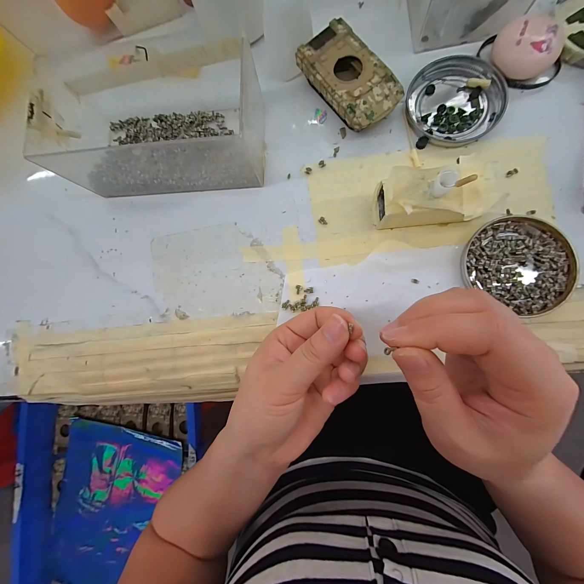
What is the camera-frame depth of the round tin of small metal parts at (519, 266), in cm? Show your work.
Opposite edges: (460, 266), (578, 266)
Physical size across the line of sight ≈ 9.4 cm
Size in pixels = 578 − 460 = 118 px
Focal length ≈ 260 px
Depth = focal length × physical size ÷ size in pixels = 260 × 9.4 ÷ 118 = 20.7 cm
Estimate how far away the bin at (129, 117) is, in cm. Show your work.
Opposite edges: (25, 126), (264, 109)
Physical size across the line of sight ≈ 21.6 cm
Size in pixels = √((264 − 25)² + (126 − 109)²) = 240 px
Depth = focal length × physical size ÷ size in pixels = 260 × 21.6 ÷ 240 = 23.4 cm
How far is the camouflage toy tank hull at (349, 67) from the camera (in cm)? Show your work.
Opposite edges: (314, 36), (386, 117)
Physical size across the line of sight ≈ 9.7 cm
Size in pixels = √((386 − 314)² + (117 − 36)²) = 108 px
Depth = focal length × physical size ÷ size in pixels = 260 × 9.7 ÷ 108 = 23.4 cm
